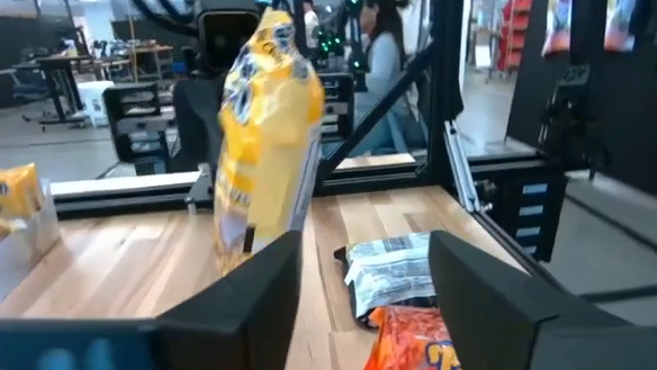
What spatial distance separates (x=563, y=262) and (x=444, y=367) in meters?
1.925

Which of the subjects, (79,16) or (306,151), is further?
(79,16)

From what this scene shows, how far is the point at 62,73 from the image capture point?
189.78 inches

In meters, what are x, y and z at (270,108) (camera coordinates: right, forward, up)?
(-0.022, 0.137, 0.029)

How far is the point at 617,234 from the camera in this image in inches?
78.14

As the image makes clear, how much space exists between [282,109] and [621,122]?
302.8 cm

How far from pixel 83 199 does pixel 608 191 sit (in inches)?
119.79

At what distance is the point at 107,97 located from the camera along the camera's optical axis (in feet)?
0.838

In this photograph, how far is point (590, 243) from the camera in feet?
6.342

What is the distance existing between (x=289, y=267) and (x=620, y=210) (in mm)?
2848

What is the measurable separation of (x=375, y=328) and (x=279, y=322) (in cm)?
28.0

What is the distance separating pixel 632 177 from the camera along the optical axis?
7.748ft

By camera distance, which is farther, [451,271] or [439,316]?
[439,316]

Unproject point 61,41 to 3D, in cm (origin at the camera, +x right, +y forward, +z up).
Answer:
(-344.4, 474.1, 185.8)

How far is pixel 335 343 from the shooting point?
0.321 metres

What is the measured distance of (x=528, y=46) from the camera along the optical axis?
9.941 ft

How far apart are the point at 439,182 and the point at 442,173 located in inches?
0.69

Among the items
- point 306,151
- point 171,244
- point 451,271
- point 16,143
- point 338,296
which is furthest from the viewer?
point 16,143

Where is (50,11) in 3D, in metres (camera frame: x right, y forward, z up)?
(-3.511, 4.644, 2.186)

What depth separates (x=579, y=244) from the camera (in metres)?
1.929

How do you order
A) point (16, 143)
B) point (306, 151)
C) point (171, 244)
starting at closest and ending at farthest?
point (306, 151), point (171, 244), point (16, 143)

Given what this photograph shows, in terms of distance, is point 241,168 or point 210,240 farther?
point 210,240

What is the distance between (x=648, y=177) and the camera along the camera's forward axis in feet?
7.397
